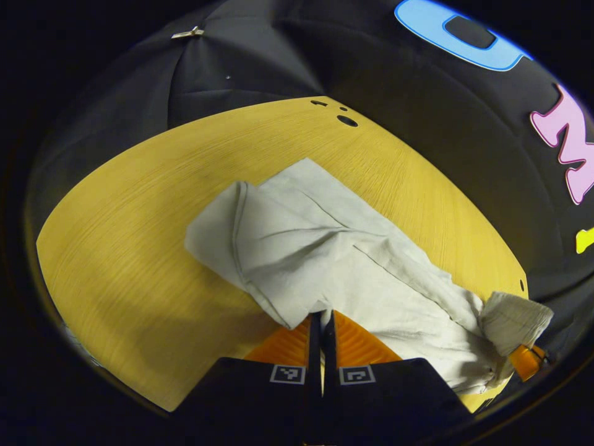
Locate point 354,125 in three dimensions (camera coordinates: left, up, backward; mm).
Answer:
(-113, 234, -357)

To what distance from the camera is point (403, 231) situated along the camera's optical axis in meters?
0.219

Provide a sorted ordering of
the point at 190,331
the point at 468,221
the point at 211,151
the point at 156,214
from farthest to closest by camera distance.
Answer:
the point at 468,221, the point at 211,151, the point at 156,214, the point at 190,331

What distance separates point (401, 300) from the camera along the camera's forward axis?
15.2 centimetres

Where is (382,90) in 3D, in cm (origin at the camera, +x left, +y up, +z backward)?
(-16.9, 32.8, -30.6)

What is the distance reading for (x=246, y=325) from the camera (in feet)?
0.391

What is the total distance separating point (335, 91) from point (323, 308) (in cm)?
50.6

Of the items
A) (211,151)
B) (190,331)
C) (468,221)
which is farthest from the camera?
(468,221)

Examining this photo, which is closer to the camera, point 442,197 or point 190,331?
point 190,331

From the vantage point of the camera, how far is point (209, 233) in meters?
0.148

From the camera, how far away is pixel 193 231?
5.70 inches

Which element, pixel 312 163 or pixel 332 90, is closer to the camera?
pixel 312 163

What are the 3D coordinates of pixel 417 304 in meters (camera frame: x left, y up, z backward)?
(-0.114, -0.091, -0.152)

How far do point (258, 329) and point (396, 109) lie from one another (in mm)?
489

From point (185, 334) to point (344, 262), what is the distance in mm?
144

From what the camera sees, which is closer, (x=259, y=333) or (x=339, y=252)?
(x=259, y=333)

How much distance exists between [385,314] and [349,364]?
0.093 meters

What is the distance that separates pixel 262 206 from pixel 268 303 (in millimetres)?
90

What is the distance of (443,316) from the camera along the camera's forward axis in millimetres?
148

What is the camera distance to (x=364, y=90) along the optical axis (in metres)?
0.331

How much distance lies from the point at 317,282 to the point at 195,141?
226 mm

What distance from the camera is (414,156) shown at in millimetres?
377

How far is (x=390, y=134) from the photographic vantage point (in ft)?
1.312
